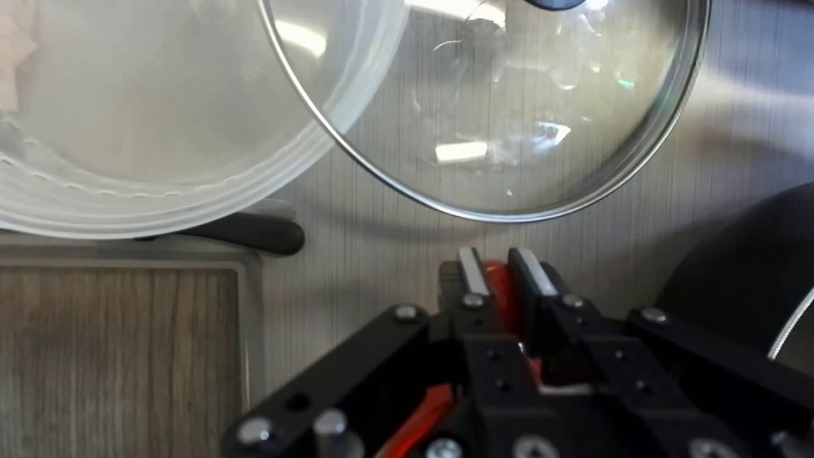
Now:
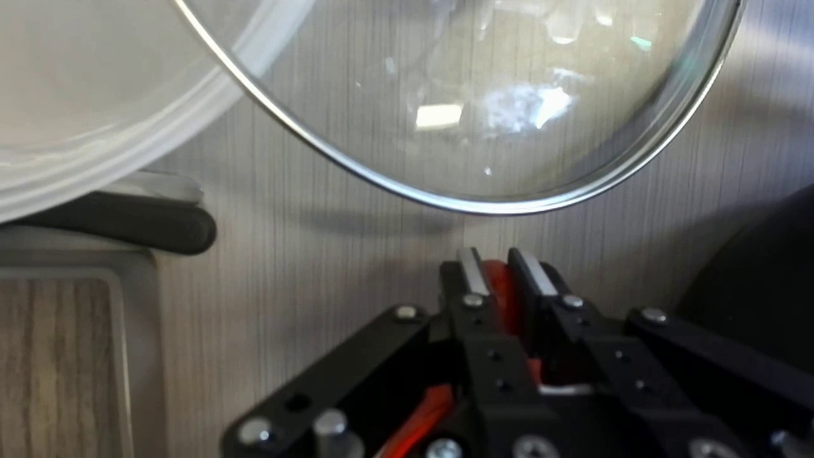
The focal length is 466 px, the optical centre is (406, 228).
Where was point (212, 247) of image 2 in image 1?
[301, 250]
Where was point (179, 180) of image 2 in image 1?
[280, 203]
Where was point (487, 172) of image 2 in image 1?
[503, 193]
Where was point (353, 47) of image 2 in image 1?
[403, 105]
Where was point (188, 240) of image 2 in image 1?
[282, 245]
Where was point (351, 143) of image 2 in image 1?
[401, 174]
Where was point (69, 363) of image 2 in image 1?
[200, 333]
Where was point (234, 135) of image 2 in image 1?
[318, 170]
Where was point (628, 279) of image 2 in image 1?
[619, 277]
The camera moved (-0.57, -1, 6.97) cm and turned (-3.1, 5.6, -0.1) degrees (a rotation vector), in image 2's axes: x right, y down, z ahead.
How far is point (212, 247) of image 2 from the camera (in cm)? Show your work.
In image 1: (301, 250)
Lens distortion: small
Corrected for the turn = (301, 250) rotated by (3.1, -5.6, 0.1) degrees = (252, 225)
Disparity in x = 252 − 212 = 40 px
Pixels from centre = 252 − 406 = -154 px
Depth = (focal length × move right − pixels from centre × move ahead) ÷ disparity = (466 × (-0.57) − (-154) × 6.97) ÷ 40 = (-265.62 − (-1073.38)) ÷ 40 = 807.76 ÷ 40 = 20.2 cm
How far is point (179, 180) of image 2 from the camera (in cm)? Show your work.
In image 1: (280, 203)
Lens distortion: small
Corrected for the turn = (280, 203) rotated by (3.1, -5.6, 0.1) degrees = (229, 176)
Disparity in x = 229 − 179 = 50 px
Pixels from centre = 229 − 406 = -177 px
Depth = (focal length × move right − pixels from centre × move ahead) ÷ disparity = (466 × (-0.57) − (-177) × 6.97) ÷ 50 = (-265.62 − (-1233.69)) ÷ 50 = 968.07 ÷ 50 = 19.4 cm
